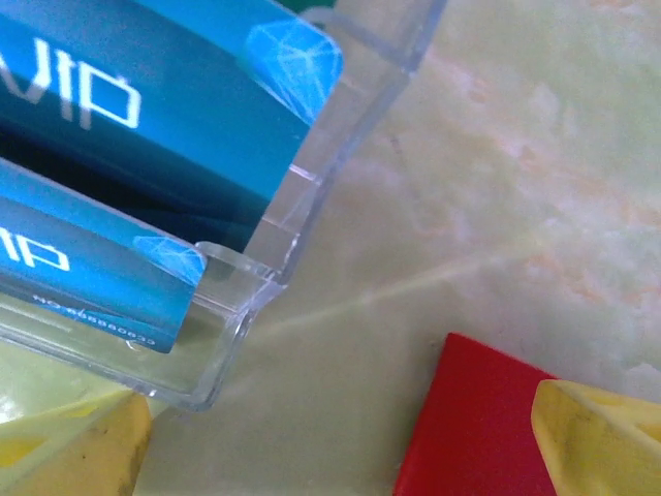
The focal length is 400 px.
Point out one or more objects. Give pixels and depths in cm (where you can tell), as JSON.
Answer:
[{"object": "clear rack", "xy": [311, 197]}, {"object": "red card holder", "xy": [470, 424], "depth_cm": 11.8}]

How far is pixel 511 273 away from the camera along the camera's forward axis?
0.138 meters

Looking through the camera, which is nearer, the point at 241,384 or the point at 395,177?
the point at 241,384

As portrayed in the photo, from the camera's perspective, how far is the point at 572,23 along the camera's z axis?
167 millimetres

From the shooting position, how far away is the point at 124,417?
3.32 inches

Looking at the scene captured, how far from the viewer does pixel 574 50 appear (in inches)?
6.47

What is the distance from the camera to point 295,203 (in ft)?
0.383

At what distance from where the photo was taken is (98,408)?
81mm

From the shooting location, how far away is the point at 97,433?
0.248ft

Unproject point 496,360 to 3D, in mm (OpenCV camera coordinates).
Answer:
(49, 34, 121)

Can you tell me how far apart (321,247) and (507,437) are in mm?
80

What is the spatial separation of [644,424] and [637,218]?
0.402ft

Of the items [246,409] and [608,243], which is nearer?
[246,409]

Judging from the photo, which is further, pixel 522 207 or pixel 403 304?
pixel 522 207

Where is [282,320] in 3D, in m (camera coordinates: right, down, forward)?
(-0.014, 0.020, 0.111)

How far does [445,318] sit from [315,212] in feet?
0.174

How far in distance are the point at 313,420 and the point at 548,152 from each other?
0.419ft

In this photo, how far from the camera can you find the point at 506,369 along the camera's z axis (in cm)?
12.2
